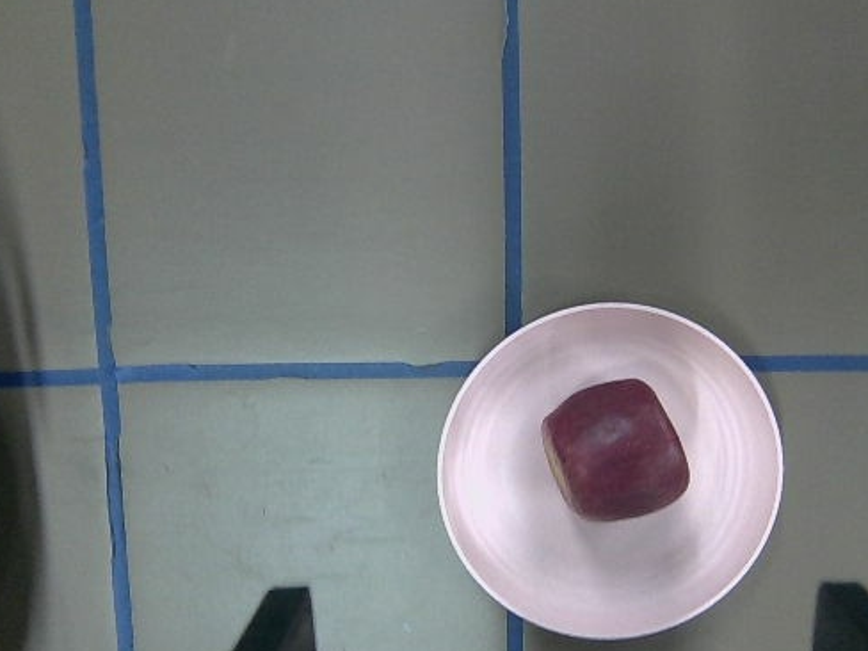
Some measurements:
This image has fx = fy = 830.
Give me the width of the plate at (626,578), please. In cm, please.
19.6
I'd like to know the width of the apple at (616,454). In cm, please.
6.5
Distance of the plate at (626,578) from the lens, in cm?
50.2
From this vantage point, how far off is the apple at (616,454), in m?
0.417
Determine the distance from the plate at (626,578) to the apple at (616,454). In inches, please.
4.7
